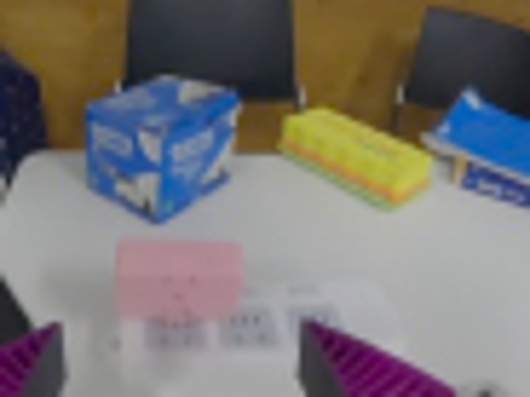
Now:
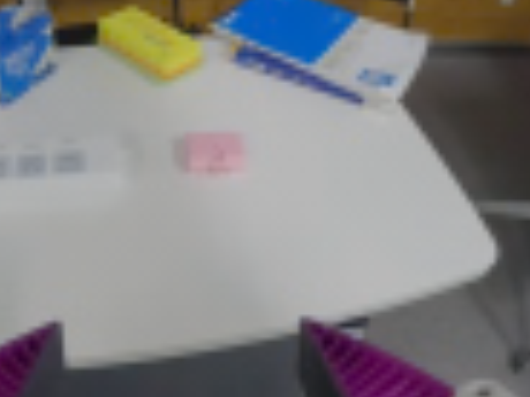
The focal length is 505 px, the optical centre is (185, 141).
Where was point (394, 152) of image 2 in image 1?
out of view
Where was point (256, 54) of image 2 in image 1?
[487, 174]
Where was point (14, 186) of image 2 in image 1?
[216, 366]
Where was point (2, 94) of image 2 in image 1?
[157, 206]
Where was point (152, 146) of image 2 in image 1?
[411, 298]
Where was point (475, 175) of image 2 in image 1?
out of view
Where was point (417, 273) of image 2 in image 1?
out of view
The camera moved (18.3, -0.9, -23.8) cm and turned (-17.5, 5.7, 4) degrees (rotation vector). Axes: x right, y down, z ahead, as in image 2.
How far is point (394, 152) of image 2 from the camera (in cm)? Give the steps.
Match in image 1: out of view, so can't triangulate
Depth ≈ 63.5 cm
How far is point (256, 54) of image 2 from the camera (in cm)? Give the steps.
Match in image 1: (487, 174)
Lens distortion: too large to triangulate
Depth ≈ 75.8 cm
